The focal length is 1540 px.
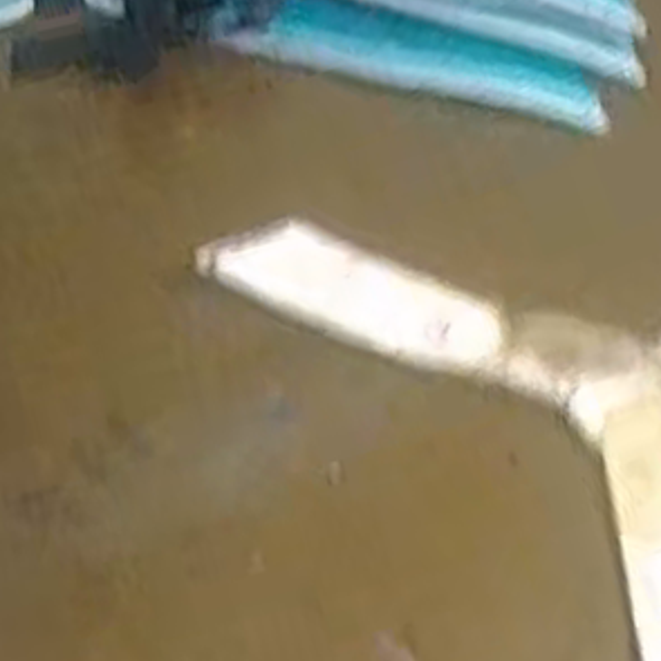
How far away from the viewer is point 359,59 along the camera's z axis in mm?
524

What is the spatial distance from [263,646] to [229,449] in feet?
0.179

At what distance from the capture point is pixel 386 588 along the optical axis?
415 mm

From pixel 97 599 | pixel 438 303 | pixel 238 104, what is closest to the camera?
pixel 97 599

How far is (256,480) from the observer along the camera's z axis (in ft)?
1.412

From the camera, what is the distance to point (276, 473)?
0.431m

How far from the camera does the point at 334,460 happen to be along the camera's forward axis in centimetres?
43.2

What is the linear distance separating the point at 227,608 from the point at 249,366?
70 mm

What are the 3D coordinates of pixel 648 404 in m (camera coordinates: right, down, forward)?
(0.089, 0.020, 0.448)

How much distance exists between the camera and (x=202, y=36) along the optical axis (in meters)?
0.523

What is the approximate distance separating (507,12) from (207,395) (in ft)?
0.581

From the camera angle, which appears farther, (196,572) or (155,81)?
(155,81)

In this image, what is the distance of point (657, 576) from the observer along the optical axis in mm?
414

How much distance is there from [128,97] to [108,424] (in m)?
0.124

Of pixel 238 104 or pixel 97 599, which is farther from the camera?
pixel 238 104

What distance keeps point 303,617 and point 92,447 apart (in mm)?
79

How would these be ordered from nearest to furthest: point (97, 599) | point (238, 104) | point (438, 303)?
point (97, 599) < point (438, 303) < point (238, 104)

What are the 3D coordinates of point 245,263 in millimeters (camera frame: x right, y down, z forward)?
(-25, -20, 460)

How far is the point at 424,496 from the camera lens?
16.68 inches

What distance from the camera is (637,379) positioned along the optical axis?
1.483 feet

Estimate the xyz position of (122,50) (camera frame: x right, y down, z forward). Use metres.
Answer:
(-0.072, -0.097, 0.527)

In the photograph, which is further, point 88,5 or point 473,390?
point 88,5

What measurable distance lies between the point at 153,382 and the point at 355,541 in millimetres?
77
